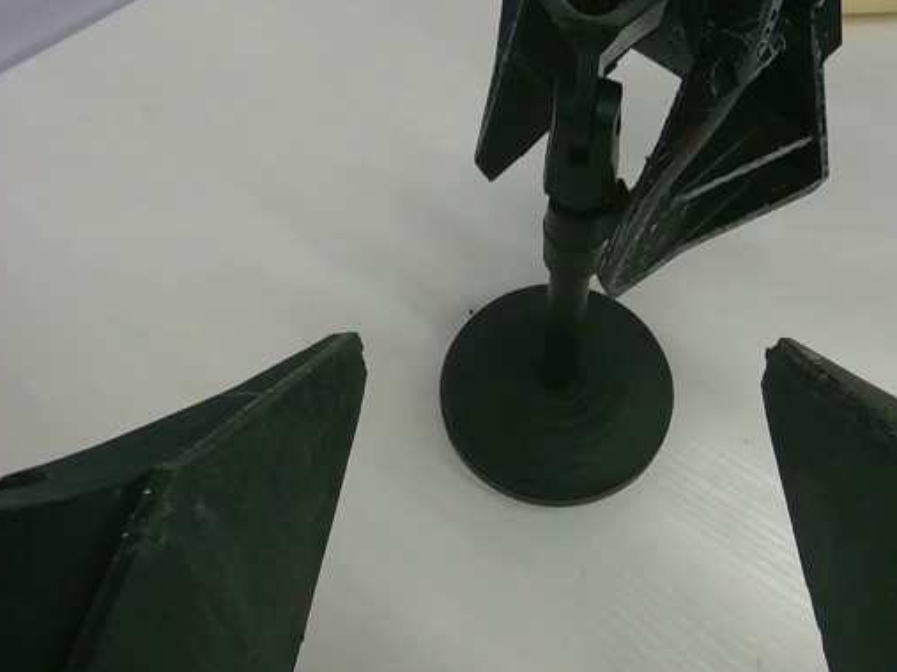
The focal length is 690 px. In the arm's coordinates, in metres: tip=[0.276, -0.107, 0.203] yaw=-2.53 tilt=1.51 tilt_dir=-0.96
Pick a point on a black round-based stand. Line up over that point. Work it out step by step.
Black round-based stand: pixel (547, 444)
Where the gripper would land: (558, 569)
Offset right in the picture ≈ -0.005 m
Offset up in the picture ≈ 0.051 m
Picture right, in the arm's axes = (cos(yaw), sin(yaw)) = (cos(-2.53), sin(-2.53)) = (-0.819, -0.574)
Picture up, in the arm's axes = (-sin(yaw), cos(yaw)) = (0.574, -0.819)
Move = offset right · picture right + offset up · picture up = -0.005 · (-0.819, -0.574) + 0.051 · (0.574, -0.819) = (0.033, -0.039) m
Target = tip + move = (0.276, -0.107) + (0.033, -0.039) = (0.309, -0.146) m
Length of the move = √(0.033² + (-0.039)²) = 0.051 m
Lined up already (within 0.02 m)? 0.051 ≥ 0.02, so no
